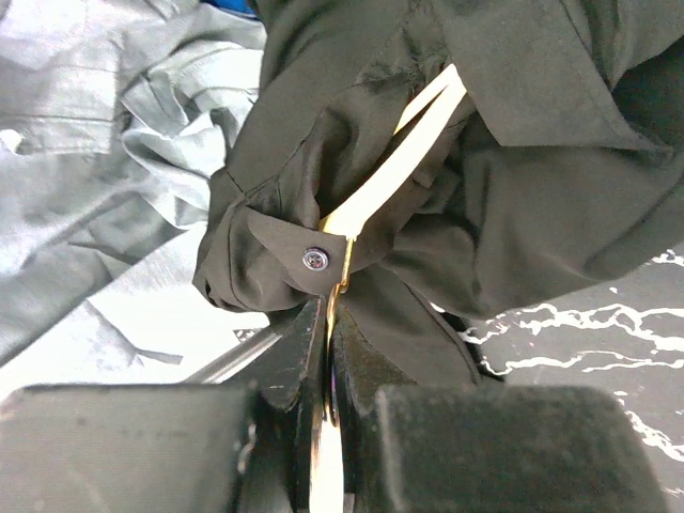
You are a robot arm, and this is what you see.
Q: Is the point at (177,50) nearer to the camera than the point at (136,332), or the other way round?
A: The point at (177,50), it seems.
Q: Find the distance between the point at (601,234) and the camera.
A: Roughly 29.4 cm from the viewpoint.
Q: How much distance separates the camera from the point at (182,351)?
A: Somewhere near 51.4 cm.
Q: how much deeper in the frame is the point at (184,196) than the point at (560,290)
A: Roughly 8.3 cm farther from the camera.
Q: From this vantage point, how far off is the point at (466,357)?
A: Close to 40.5 cm.
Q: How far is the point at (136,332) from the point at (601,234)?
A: approx 44.6 cm
